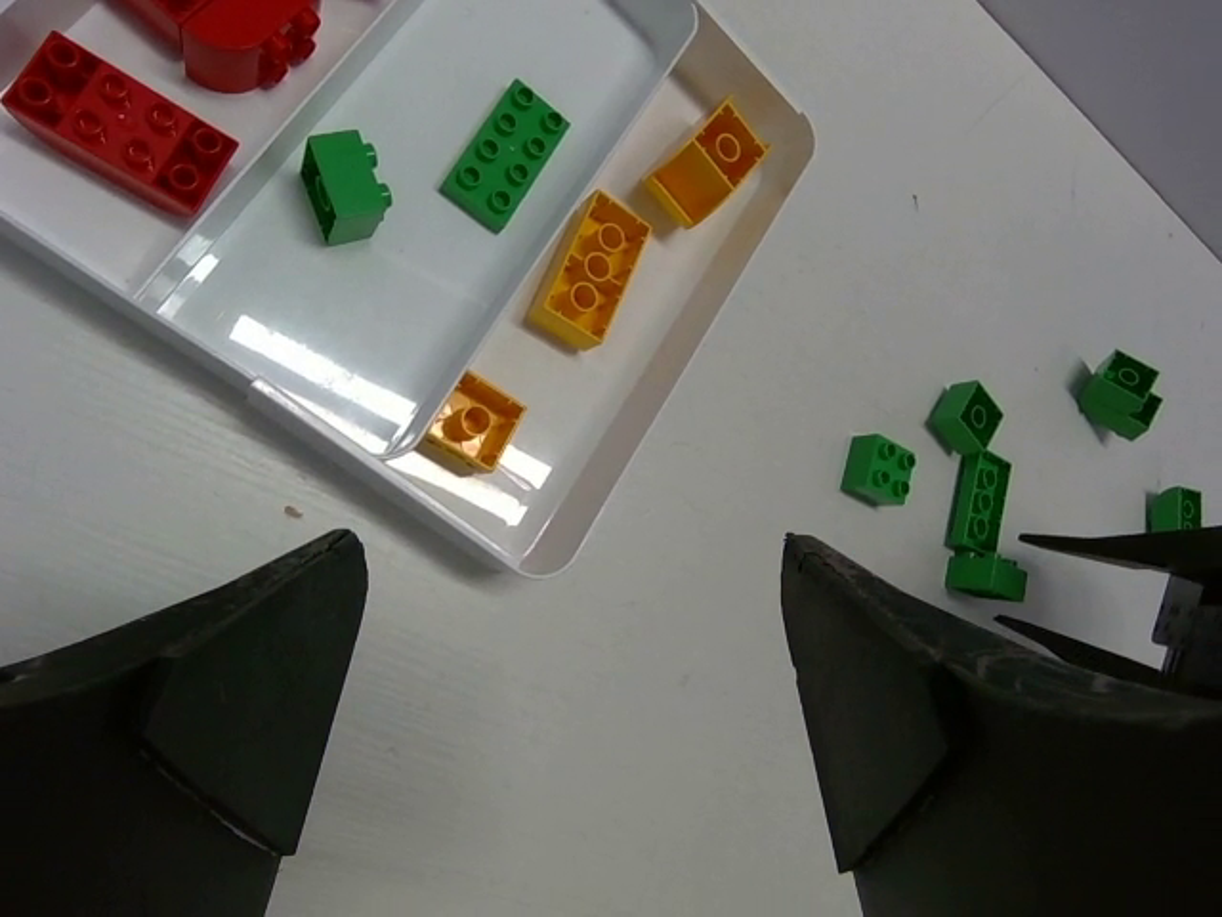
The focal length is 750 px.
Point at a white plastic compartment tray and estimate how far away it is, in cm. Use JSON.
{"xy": [367, 329], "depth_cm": 30.7}
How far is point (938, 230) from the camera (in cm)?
47.6
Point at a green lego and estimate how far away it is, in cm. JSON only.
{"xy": [350, 201], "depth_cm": 27.7}
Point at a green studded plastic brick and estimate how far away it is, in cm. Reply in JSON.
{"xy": [493, 172], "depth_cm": 32.6}
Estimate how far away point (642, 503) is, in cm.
36.5
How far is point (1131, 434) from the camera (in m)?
0.53
